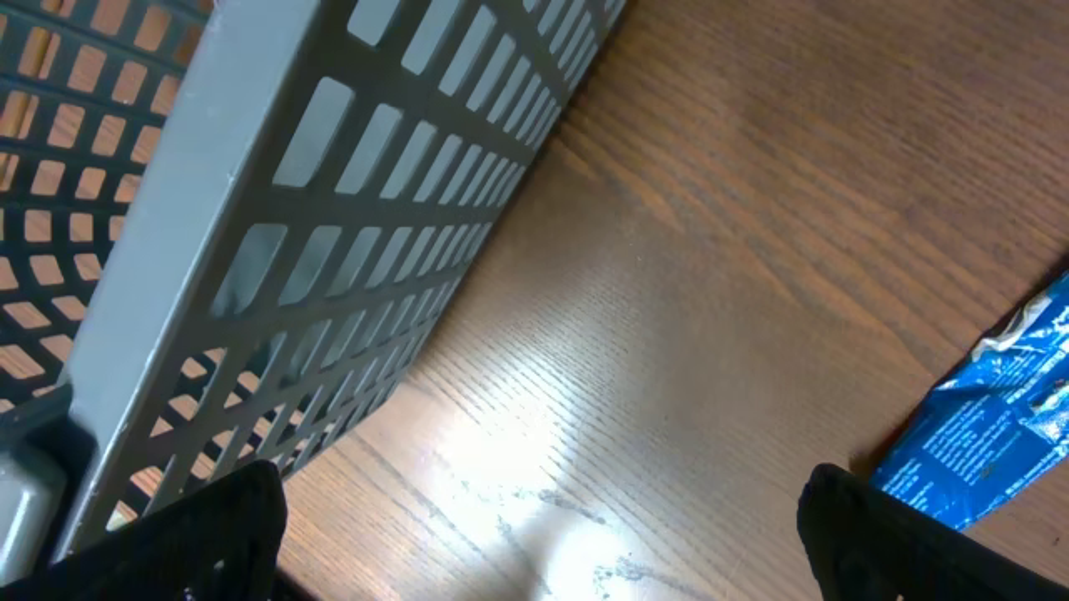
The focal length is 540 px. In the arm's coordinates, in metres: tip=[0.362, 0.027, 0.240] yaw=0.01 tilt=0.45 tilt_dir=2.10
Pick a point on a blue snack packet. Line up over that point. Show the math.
Blue snack packet: pixel (986, 439)
Spot straight below the gripper: (629, 327)
Gap right in the image: about 0.184 m
Gap up in the image: about -0.047 m
Image right, in the arm's axes = (cos(yaw), sin(yaw)) = (cos(0.01), sin(0.01)) = (1.000, 0.010)
Image up, in the arm's axes = (-sin(yaw), cos(yaw)) = (-0.010, 1.000)
Move = gap right * image right + gap up * image up = 0.184 * (1.000, 0.010) + (-0.047) * (-0.010, 1.000) = (0.184, -0.045) m
Goal = tip + move = (0.362, 0.027) + (0.184, -0.045) = (0.546, -0.018) m
Length of the move = sqrt(0.184^2 + (-0.045)^2) = 0.189 m
Lined up already (within 0.02 m)? 0.189 >= 0.02, so no
